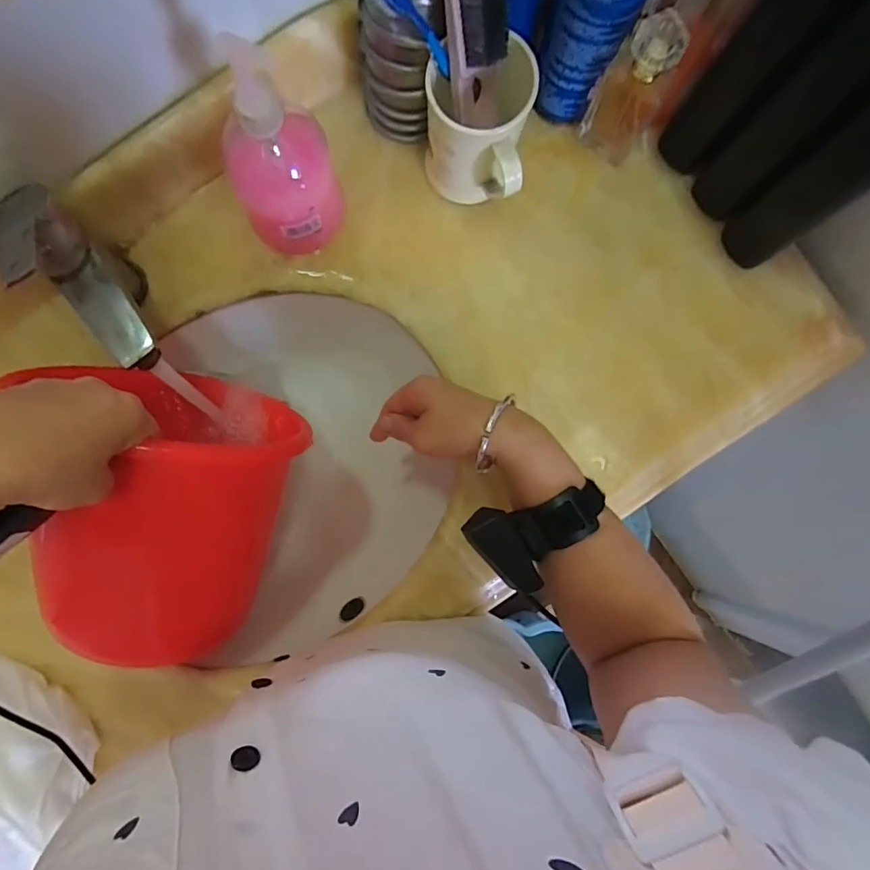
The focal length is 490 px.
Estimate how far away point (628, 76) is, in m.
0.383
